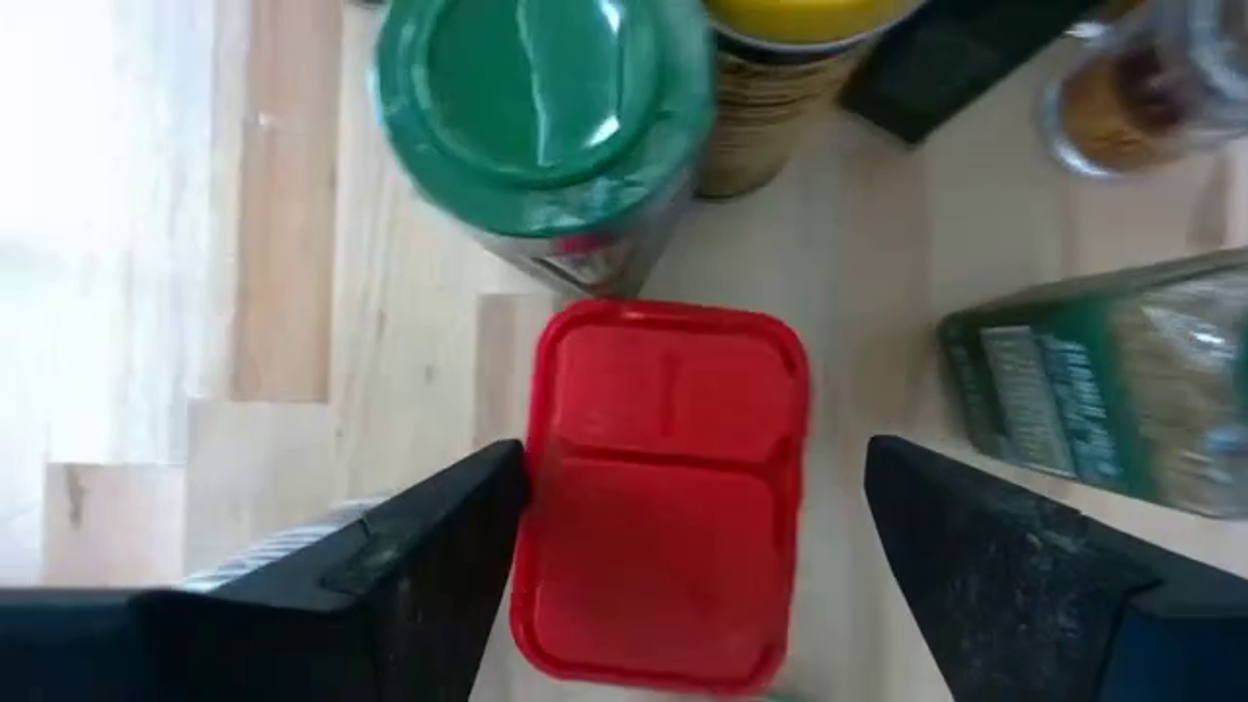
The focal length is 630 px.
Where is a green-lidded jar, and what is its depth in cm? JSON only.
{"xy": [535, 117], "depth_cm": 7.8}
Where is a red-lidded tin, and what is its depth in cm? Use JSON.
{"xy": [663, 488], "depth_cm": 10.3}
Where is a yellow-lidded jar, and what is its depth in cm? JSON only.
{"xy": [790, 77], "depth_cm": 10.7}
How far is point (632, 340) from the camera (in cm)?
10.5
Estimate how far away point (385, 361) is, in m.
0.188
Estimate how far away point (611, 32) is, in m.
0.077
